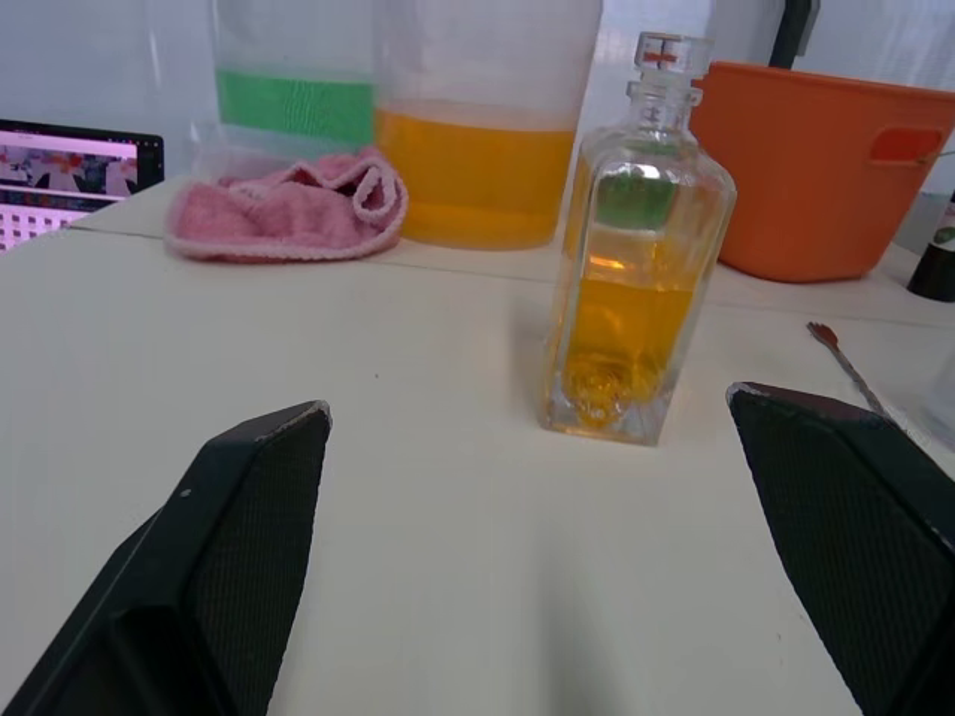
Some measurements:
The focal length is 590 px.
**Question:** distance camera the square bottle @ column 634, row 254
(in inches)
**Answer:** 8.9 in

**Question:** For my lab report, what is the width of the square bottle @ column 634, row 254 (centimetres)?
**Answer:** 5.9 cm

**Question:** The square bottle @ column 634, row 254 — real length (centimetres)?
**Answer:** 16.1 cm

